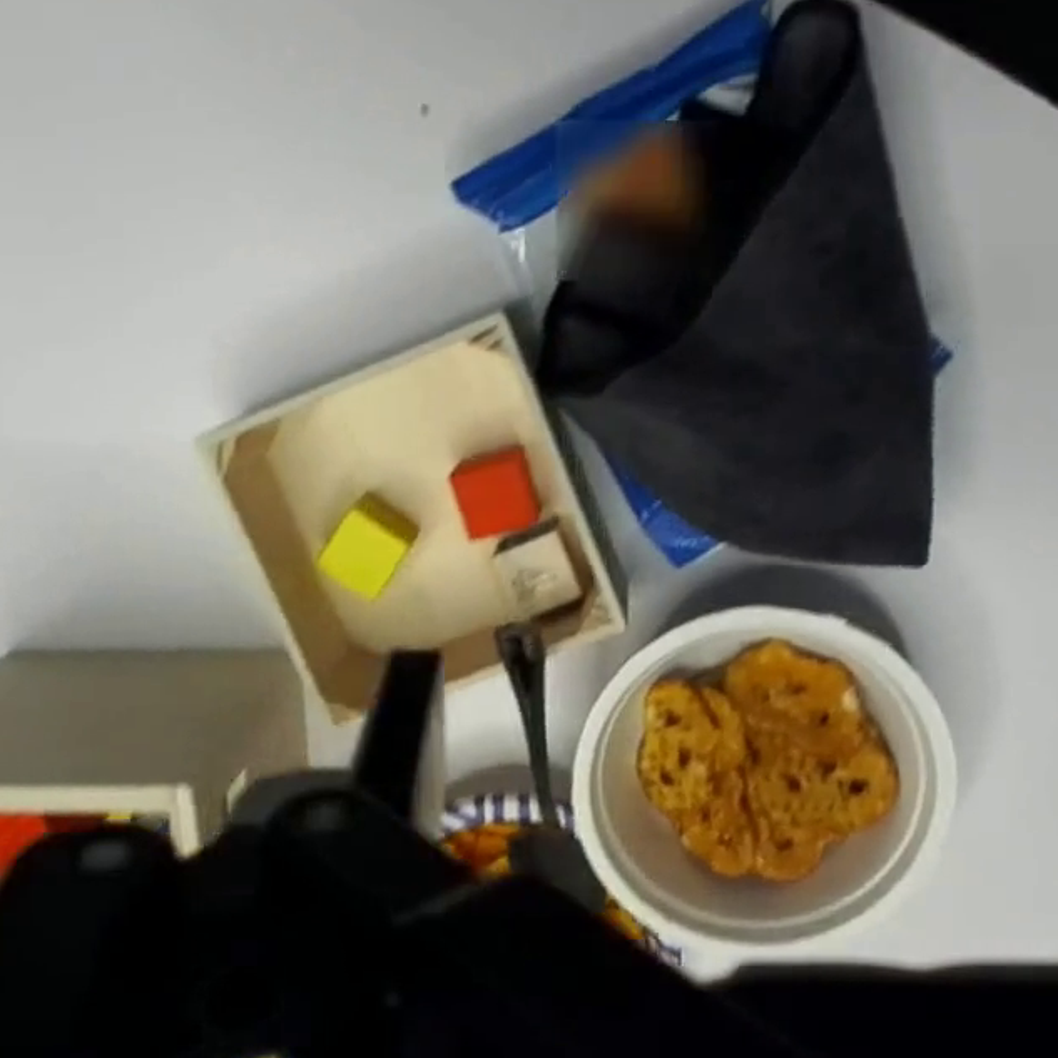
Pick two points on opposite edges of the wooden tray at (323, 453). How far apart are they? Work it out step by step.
True size: about 14.0 cm
Opposite edges: (352, 373), (480, 672)
Apparent size = sqrt((480 - 352)^2 + (672 - 373)^2) = 325 px
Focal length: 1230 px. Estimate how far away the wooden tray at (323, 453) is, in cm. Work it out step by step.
Depth = focal length * true size / apparent size = 1230 * 14.0 / 325 = 53.0 cm
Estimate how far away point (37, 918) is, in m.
0.099
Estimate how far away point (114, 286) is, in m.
0.525
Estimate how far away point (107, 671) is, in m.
0.552
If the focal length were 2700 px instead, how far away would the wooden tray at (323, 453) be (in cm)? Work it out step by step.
Depth = focal length * true size / apparent size = 2700 * 14.0 / 325 = 116.3 cm
